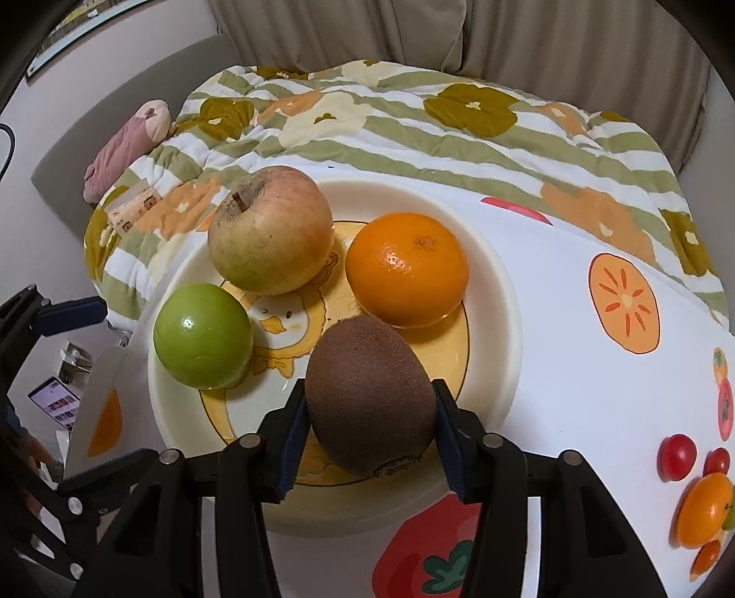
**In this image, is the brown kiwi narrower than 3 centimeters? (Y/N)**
N.

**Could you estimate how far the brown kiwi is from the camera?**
About 9.3 centimeters.

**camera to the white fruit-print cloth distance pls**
About 12.1 centimeters.

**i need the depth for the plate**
About 11.7 centimeters.

